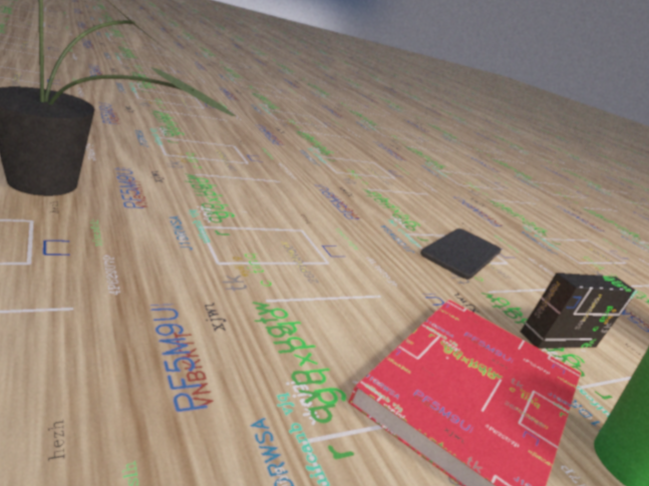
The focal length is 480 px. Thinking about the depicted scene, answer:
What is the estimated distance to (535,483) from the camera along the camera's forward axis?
30.7 centimetres

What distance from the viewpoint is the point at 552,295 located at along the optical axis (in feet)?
1.58

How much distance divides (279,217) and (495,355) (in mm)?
301

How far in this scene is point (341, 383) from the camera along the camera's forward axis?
36.4cm

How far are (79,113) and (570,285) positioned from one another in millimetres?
509

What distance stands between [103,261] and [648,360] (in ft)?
1.43

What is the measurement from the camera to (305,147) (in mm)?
913

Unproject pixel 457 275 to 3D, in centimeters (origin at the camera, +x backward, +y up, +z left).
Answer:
(-59.4, -4.0, -16.3)

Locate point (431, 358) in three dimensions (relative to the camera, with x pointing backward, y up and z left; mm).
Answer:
(-396, -96, -89)

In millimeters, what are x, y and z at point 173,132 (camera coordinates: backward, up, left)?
(-778, 181, 250)

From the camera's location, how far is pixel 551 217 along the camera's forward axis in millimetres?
947

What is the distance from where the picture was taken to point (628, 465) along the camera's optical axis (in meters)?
0.35

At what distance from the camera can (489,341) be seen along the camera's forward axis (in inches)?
17.54

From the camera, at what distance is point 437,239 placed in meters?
0.66

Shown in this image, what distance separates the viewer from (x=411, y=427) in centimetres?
32.4
